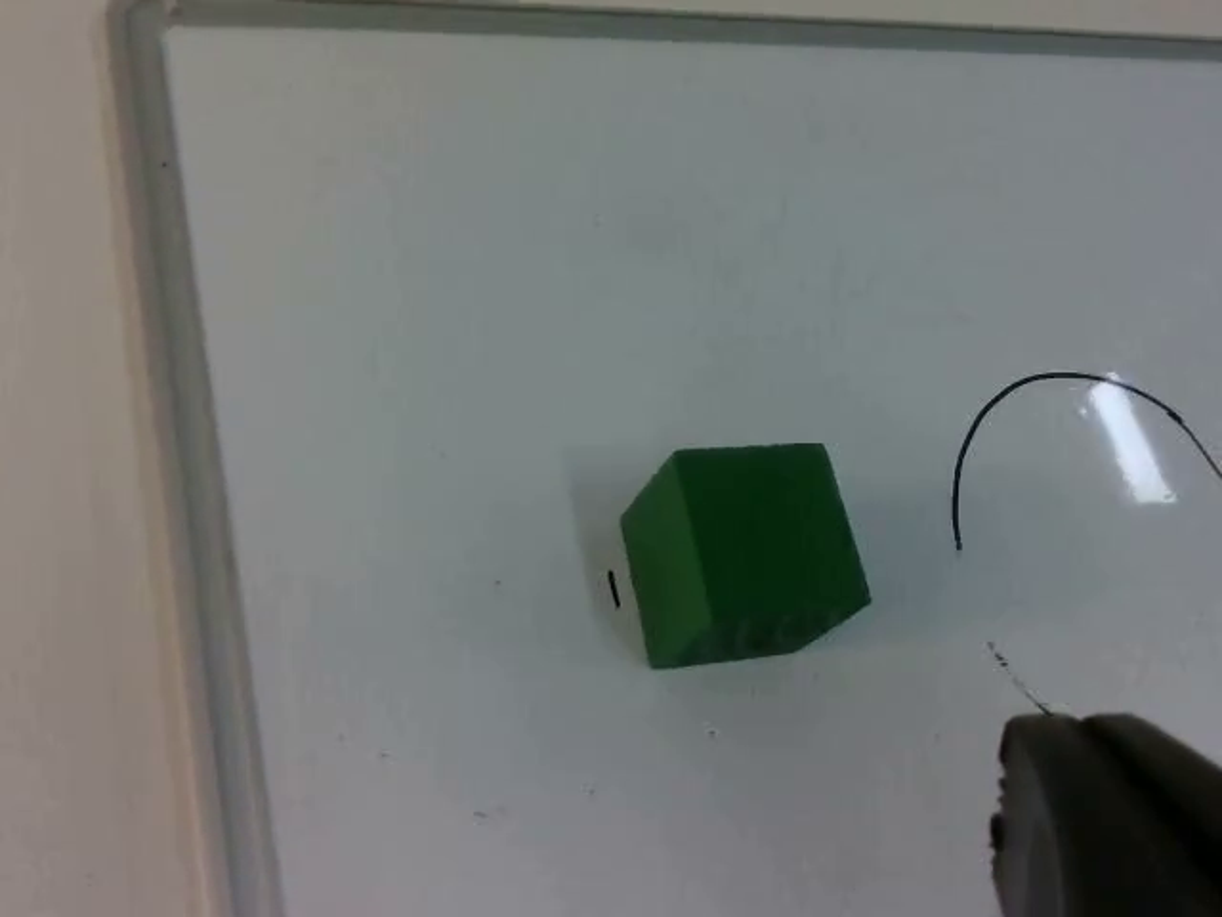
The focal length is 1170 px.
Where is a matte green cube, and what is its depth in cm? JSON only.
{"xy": [745, 562], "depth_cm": 31.8}
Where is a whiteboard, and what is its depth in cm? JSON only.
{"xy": [506, 266], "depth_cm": 41.0}
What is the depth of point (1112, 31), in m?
0.595
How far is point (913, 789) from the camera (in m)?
0.361
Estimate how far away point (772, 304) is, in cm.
43.7
